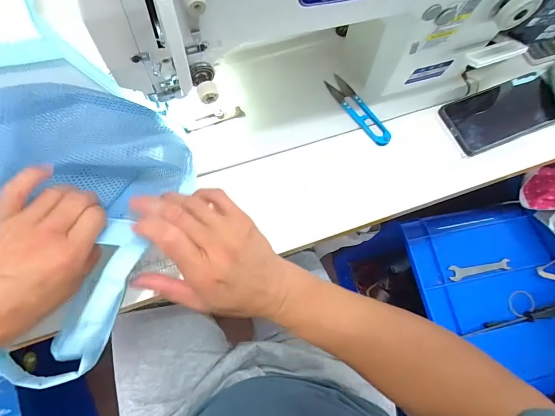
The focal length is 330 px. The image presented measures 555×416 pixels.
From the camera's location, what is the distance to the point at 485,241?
0.74m

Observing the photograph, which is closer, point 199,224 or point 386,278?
point 199,224

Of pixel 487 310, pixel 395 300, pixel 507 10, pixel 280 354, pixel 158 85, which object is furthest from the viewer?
pixel 395 300

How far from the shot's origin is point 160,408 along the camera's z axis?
0.40 meters

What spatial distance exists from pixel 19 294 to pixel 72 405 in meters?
0.90

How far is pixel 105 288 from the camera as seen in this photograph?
0.26 metres

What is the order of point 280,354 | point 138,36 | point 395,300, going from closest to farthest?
point 138,36
point 280,354
point 395,300

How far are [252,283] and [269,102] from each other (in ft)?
0.86

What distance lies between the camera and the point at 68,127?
12.28 inches

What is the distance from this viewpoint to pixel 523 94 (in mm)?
485

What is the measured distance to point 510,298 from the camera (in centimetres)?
69.6

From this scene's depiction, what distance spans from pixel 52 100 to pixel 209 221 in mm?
198

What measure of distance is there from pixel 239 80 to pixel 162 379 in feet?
1.31

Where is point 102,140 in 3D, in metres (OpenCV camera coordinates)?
(-0.184, -0.070, 0.332)

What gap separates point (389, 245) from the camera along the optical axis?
1074 millimetres

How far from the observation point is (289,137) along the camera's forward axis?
17.32 inches

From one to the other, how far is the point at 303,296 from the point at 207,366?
0.771ft

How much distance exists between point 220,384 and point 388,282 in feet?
2.57

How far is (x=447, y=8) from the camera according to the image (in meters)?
0.34

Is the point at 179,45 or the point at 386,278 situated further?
the point at 386,278

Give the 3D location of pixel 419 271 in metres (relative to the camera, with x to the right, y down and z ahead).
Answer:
(0.274, 0.123, 0.666)

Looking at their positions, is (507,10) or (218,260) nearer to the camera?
(218,260)

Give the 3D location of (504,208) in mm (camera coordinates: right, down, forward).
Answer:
(491, 1, 759)
